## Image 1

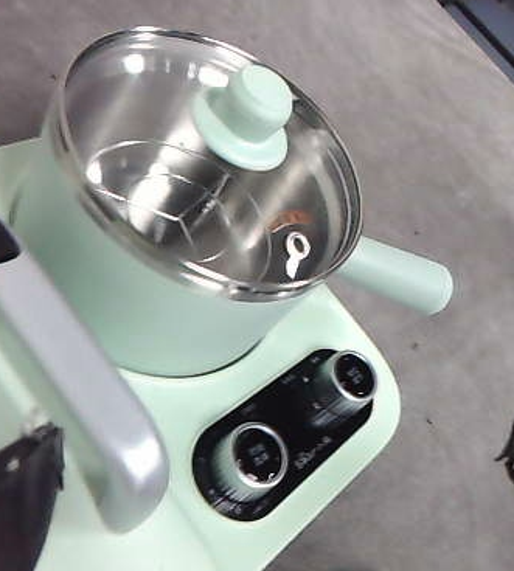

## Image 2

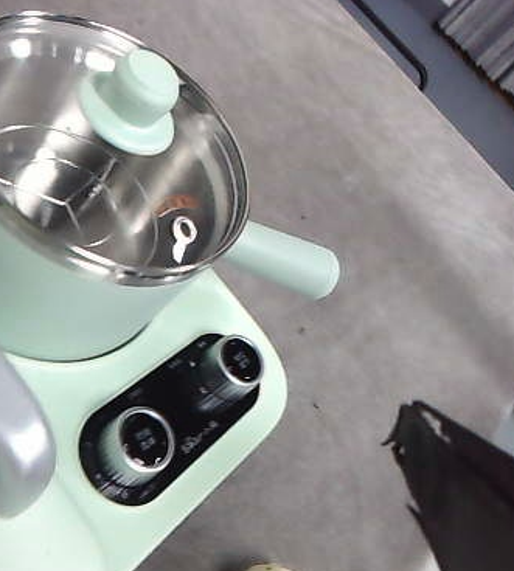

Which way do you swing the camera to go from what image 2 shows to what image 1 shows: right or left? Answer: left
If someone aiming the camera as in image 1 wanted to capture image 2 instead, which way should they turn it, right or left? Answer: right
